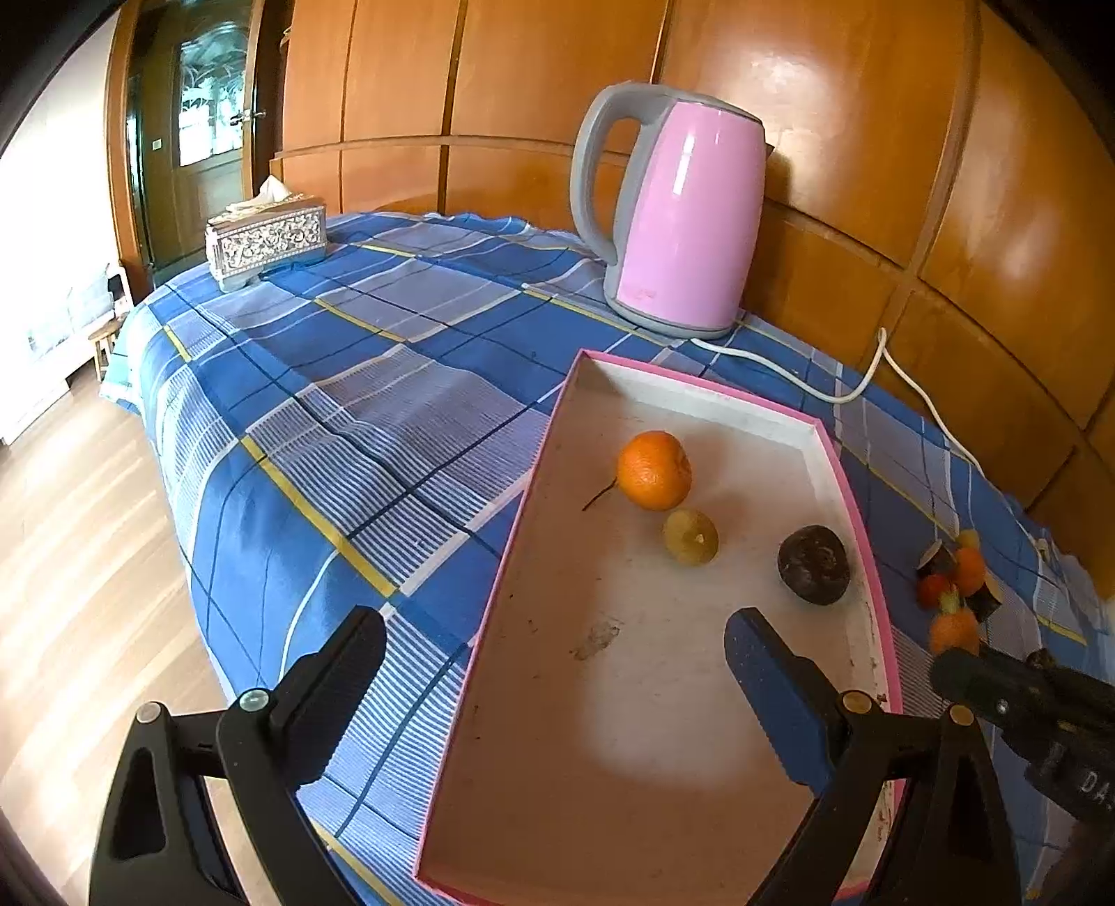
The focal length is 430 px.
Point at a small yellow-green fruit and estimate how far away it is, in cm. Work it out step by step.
Location: (690, 537)
Endpoints: (690, 509), (690, 566)
Size in pixels = 566 - 509 = 57 px
Actual size ≈ 2.7 cm
Distance = focal length · actual size / size in pixels = 430 · 2.7 / 57 = 20.4 cm
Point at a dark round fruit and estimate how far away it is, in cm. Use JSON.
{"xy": [814, 565], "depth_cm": 18.7}
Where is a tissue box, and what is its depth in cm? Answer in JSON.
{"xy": [267, 237], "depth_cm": 39.4}
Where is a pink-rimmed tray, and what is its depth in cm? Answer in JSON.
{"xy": [537, 485], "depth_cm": 20.3}
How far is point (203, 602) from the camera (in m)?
0.22
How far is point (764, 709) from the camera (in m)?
0.08
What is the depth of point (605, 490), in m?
0.23
